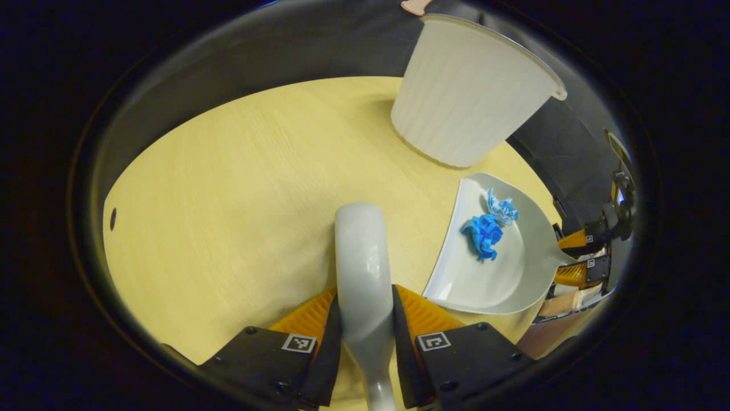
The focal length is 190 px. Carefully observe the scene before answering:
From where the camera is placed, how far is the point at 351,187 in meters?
0.20

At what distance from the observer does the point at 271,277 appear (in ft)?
0.47

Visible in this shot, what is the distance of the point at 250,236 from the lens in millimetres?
157

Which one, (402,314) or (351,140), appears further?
(351,140)

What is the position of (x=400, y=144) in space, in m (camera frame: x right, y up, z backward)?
(0.054, 0.110, -0.254)

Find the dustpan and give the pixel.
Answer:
(501, 269)

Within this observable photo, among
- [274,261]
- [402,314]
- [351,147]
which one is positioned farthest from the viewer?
[351,147]

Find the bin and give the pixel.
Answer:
(467, 91)

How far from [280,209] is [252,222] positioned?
35mm

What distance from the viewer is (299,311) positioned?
99 millimetres

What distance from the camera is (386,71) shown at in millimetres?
405

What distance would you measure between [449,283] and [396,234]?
0.293 feet

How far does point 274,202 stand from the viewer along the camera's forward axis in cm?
17.7

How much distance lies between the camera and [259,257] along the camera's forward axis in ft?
0.49

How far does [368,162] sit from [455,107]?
136mm

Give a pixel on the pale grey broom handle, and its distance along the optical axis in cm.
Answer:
[362, 257], 12.1 cm

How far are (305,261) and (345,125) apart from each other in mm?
223

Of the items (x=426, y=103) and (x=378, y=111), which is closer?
(x=426, y=103)

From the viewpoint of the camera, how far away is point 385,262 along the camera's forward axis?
126 mm

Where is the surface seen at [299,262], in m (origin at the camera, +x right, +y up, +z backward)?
(-0.061, -0.057, -0.156)
